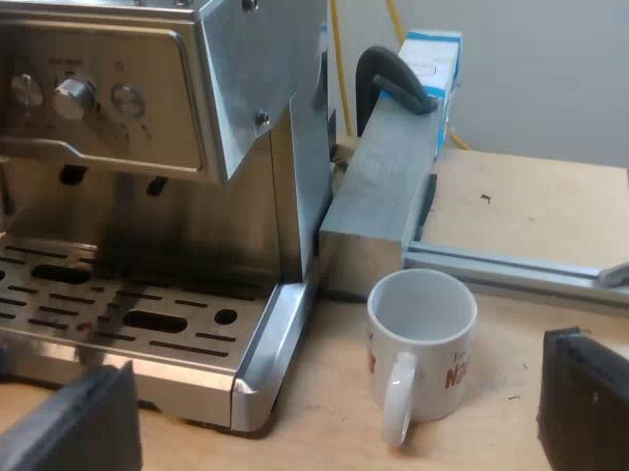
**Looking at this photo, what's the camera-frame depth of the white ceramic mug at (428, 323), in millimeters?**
Maybe 525 millimeters.

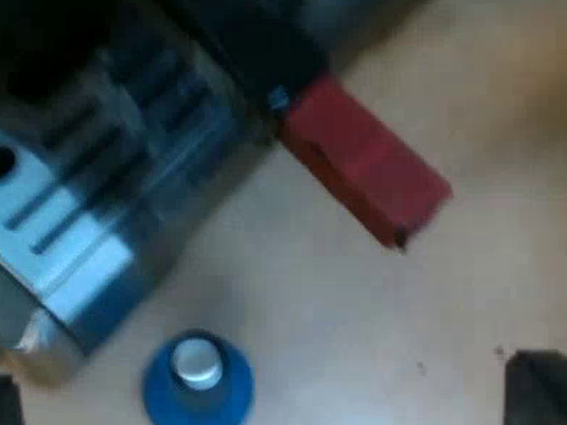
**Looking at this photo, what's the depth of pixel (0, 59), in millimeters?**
Maybe 387 millimeters.

